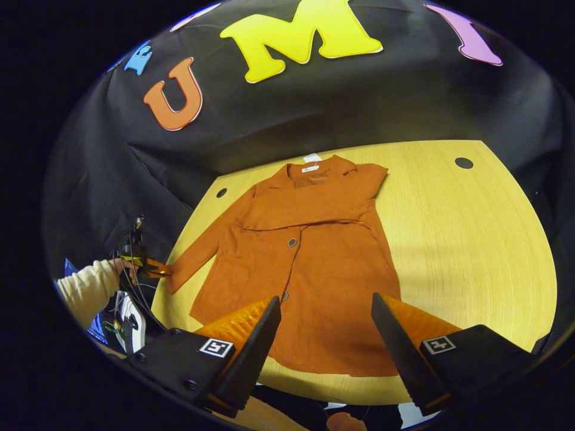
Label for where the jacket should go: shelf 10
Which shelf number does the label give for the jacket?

Shelf 10

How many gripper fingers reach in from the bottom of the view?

Two

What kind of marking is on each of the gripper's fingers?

A black and white square marker

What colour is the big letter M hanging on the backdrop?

Yellow

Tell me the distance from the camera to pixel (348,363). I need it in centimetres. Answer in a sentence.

Its depth is about 20.2 centimetres.

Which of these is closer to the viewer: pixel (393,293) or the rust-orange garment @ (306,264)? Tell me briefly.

Pixel (393,293), it seems.

